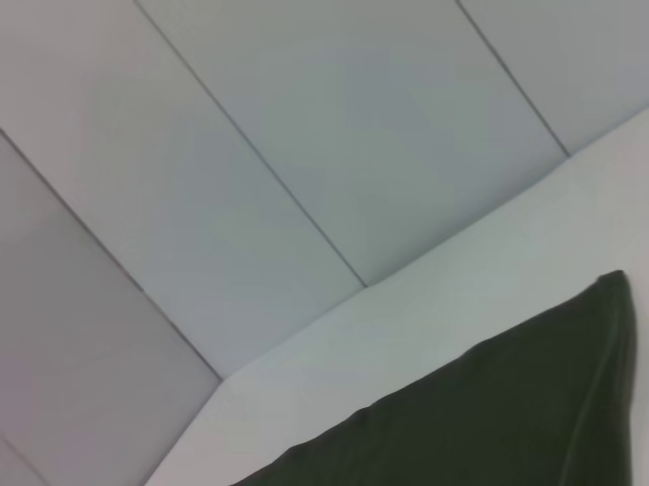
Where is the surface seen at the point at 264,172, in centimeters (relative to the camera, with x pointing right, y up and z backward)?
(-11.4, 12.5, -105.7)

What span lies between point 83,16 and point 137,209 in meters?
0.343

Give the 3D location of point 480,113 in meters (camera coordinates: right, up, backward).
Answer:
(0.224, 0.197, -0.923)

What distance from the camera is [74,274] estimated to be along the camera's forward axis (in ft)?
3.783

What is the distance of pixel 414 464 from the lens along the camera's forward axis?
1.626ft

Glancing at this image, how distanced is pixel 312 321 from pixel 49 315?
0.466 meters

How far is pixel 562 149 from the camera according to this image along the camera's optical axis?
920mm

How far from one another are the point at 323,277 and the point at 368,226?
0.460ft

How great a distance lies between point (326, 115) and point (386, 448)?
582 mm

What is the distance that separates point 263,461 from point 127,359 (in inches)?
19.84

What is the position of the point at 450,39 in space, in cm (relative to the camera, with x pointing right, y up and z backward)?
(17.2, 29.4, -88.6)

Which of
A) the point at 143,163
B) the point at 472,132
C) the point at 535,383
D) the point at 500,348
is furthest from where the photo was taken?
the point at 143,163

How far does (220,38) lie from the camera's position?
3.190 feet

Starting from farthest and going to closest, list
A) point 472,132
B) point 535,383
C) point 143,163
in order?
1. point 143,163
2. point 472,132
3. point 535,383

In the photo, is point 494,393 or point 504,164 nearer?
point 494,393

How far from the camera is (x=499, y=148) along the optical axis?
3.081 ft

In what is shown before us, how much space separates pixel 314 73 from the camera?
37.66 inches

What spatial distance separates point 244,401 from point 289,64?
559 millimetres

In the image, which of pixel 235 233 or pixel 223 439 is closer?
pixel 223 439

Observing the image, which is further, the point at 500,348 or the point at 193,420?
the point at 193,420

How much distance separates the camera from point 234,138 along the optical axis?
1042 mm

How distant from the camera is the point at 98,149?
3.693ft

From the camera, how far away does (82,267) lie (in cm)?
117.2
